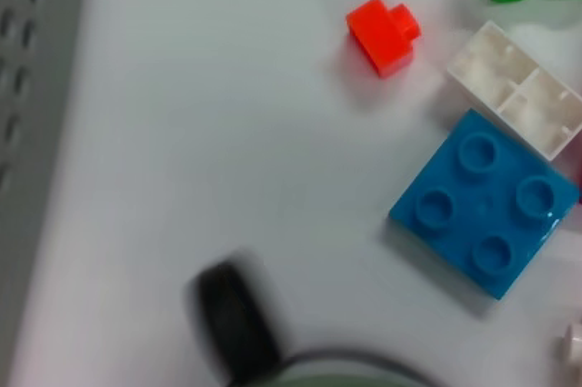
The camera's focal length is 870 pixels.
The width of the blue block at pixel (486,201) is 30 mm.
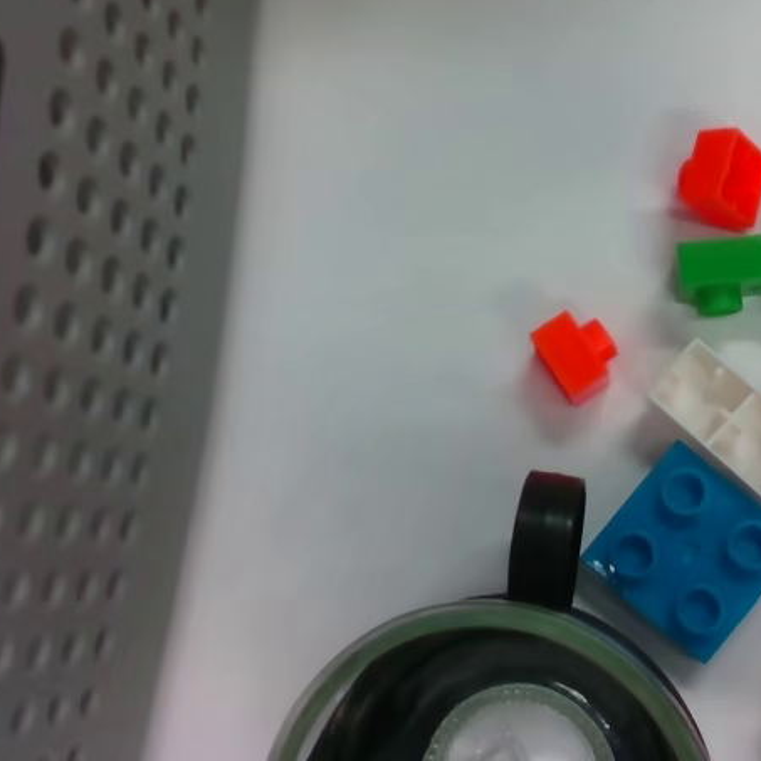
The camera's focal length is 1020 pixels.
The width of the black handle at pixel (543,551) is 11 mm.
